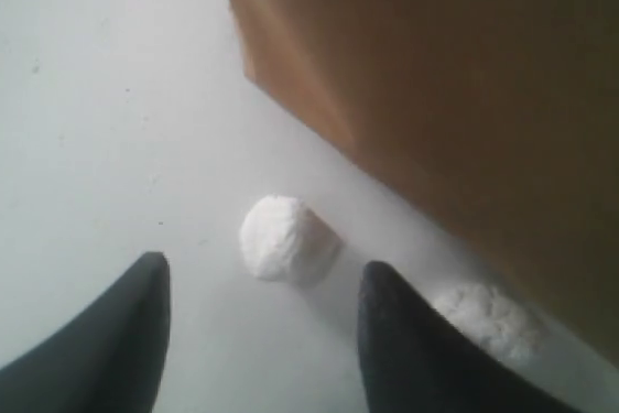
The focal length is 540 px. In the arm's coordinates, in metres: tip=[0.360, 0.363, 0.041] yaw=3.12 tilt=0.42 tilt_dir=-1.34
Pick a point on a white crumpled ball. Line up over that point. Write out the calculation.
White crumpled ball: pixel (290, 237)
Where the gripper would land: (269, 284)
Error right in the image ≈ 0.005 m
Error up in the image ≈ 0.012 m
Image right, in the arm's axes = (cos(yaw), sin(yaw)) = (cos(3.12), sin(3.12)) = (-1.000, 0.022)
Image up, in the arm's axes = (-sin(yaw), cos(yaw)) = (-0.022, -1.000)
Move = error right · image right + error up · image up = 0.005 · (-1.000, 0.022) + 0.012 · (-0.022, -1.000) = (-0.005, -0.012) m
Target = tip + move = (0.360, 0.363) + (-0.005, -0.012) = (0.355, 0.351) m
Distance to move = √((-0.005)² + (-0.012)²) = 0.013 m
Lined up before moving (within 0.02 m)? 0.013 < 0.02, so yes
